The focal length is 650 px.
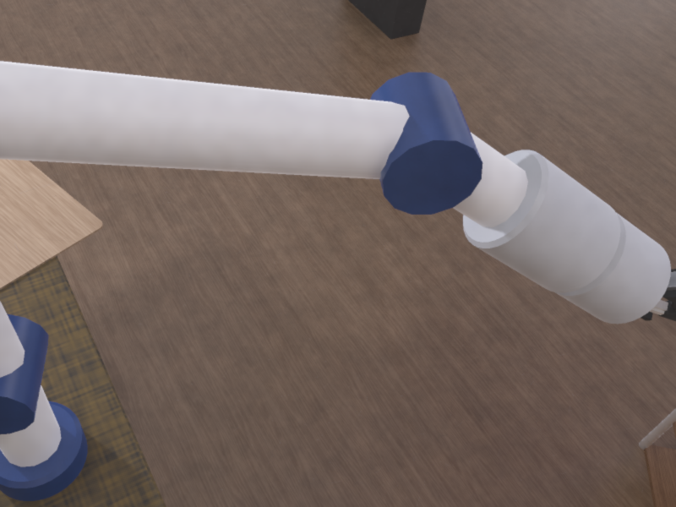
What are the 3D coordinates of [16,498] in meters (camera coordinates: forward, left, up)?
(0.533, 0.263, -0.201)

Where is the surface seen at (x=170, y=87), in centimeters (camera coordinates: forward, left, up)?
(31.9, 8.2, 8.1)

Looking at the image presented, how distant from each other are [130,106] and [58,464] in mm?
350

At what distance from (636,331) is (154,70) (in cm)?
184.1

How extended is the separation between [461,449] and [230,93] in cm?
138.2

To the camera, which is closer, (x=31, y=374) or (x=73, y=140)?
(x=73, y=140)

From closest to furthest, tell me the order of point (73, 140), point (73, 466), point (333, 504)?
point (73, 140)
point (73, 466)
point (333, 504)

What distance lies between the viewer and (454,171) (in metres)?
0.369

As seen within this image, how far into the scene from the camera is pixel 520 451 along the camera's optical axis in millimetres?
1566

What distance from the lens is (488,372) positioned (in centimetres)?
170.3

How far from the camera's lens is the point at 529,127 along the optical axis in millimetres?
2437

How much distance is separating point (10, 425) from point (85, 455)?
0.124 m

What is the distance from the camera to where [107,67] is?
2.362m

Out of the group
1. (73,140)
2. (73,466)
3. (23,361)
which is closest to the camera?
(73,140)

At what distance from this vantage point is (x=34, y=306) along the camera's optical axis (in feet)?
2.172

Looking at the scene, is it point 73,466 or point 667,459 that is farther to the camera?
point 667,459

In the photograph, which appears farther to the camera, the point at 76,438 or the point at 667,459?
the point at 667,459

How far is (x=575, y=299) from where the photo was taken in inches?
17.94

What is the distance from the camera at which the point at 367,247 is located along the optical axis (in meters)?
1.940

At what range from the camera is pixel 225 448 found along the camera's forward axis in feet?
4.862

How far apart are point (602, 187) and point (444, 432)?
1157 mm

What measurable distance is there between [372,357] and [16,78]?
57.44 inches

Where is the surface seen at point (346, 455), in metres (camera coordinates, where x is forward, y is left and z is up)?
(1.505, -0.019, -0.467)
